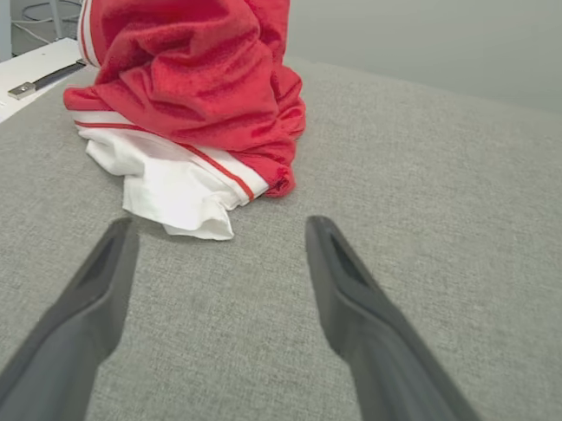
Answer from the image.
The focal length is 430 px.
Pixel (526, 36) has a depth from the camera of 61.2 cm.
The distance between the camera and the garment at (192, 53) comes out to 21.6 cm.
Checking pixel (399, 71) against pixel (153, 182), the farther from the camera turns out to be pixel (399, 71).
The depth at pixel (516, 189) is 30.7 cm.
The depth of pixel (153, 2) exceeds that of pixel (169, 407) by 4.7 cm.
